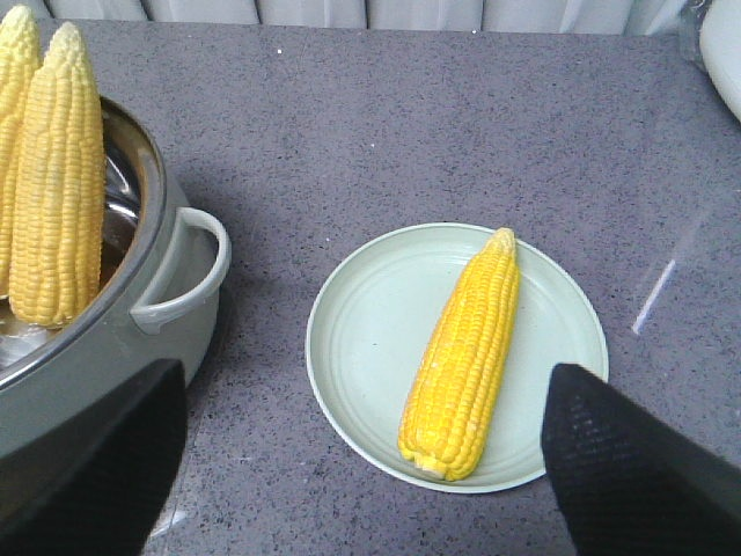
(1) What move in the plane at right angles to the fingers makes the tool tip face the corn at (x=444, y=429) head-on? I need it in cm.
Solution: 4 right, 13 down
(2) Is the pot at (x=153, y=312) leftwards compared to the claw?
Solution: Yes.
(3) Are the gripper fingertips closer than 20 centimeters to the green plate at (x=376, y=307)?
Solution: No.
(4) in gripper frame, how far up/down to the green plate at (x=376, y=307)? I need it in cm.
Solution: 11 down
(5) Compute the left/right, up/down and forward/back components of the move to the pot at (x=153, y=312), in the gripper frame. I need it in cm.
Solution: 11 left, 6 down, 16 forward
